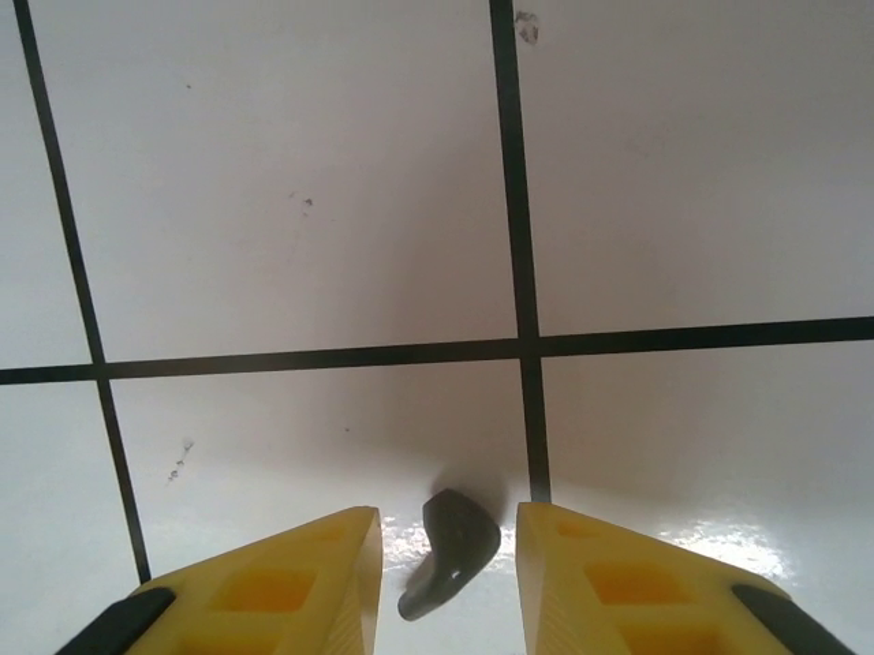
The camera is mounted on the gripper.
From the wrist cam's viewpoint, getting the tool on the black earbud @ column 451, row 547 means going down.
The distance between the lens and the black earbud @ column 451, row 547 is 4 inches.
